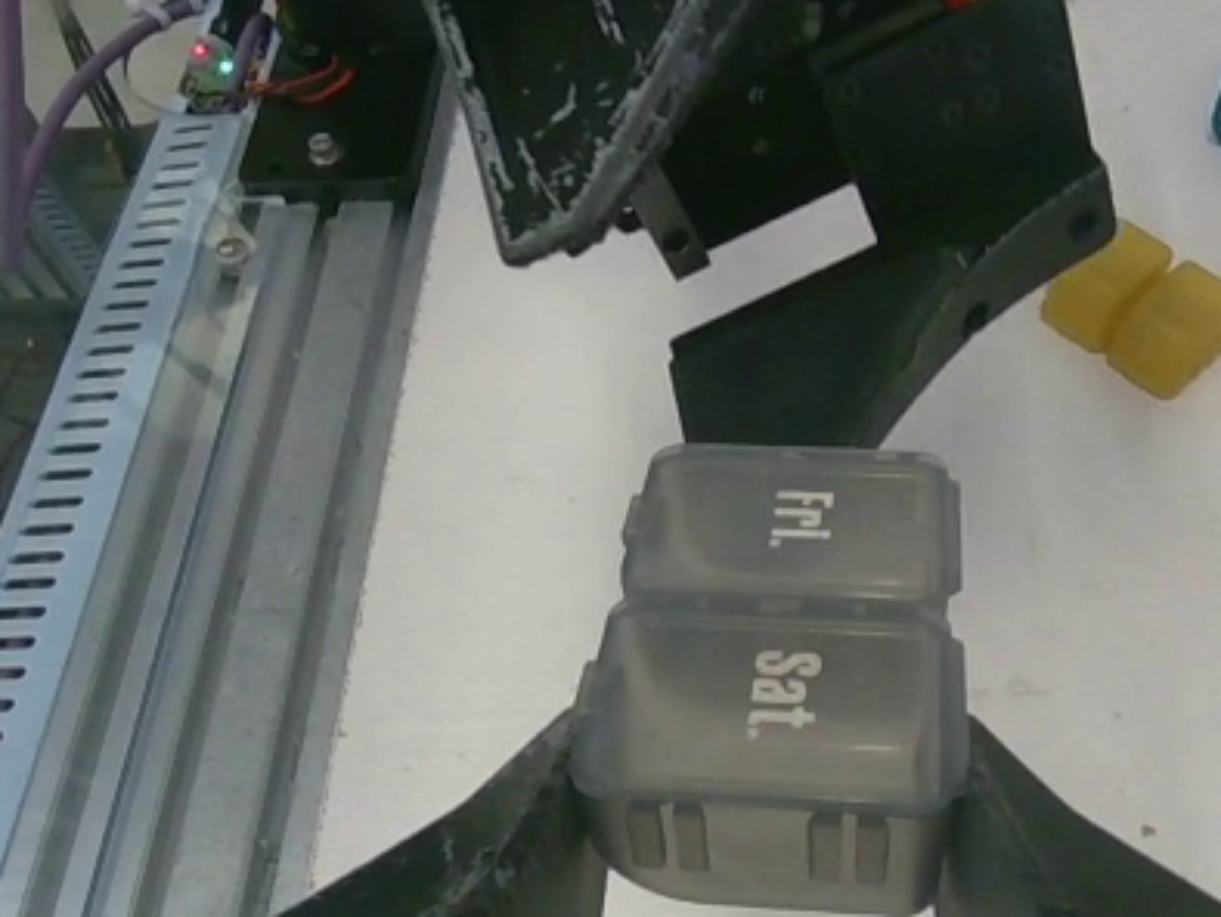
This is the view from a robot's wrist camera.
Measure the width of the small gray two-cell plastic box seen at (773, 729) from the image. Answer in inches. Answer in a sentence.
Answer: The real width of the small gray two-cell plastic box seen at (773, 729) is roughly 1.6 inches.
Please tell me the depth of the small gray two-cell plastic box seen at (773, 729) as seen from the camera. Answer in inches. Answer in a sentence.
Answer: In this image, the depth of the small gray two-cell plastic box seen at (773, 729) is roughly 4.9 inches.
